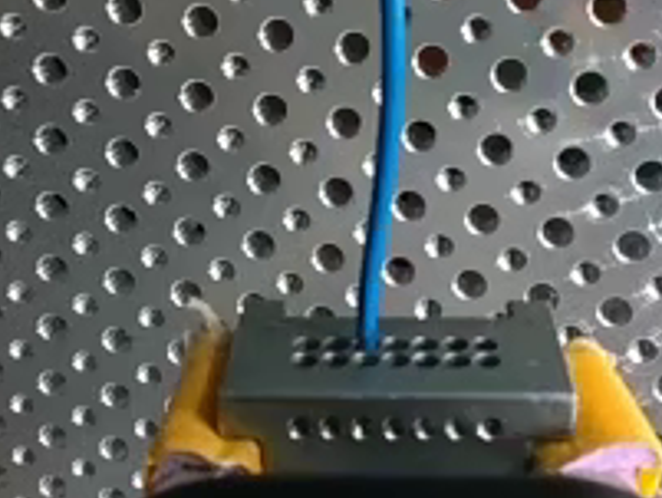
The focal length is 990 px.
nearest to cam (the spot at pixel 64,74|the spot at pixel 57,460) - The spot at pixel 64,74
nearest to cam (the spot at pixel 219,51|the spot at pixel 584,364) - The spot at pixel 584,364
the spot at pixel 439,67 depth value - 25.2 cm
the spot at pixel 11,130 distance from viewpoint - 27.8 cm
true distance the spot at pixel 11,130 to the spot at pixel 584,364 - 19.9 cm
